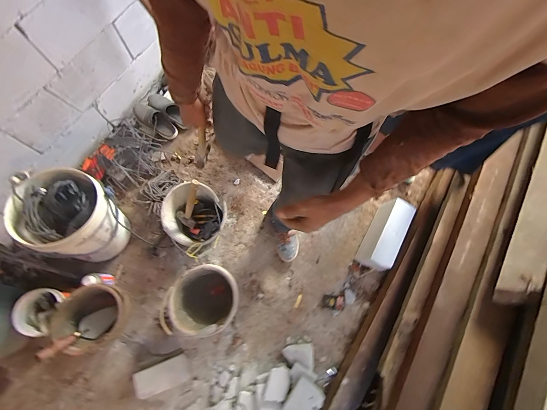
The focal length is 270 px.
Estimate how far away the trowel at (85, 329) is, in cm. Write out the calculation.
Edge pixels: (36, 353), (117, 315)
Actual span ≈ 34.5 cm
Apparent span = √((117 - 36)² + (353 - 315)²) = 89 px
Distance = focal length × actual span / apparent span = 270 × 34.5 / 89 = 104.7 cm
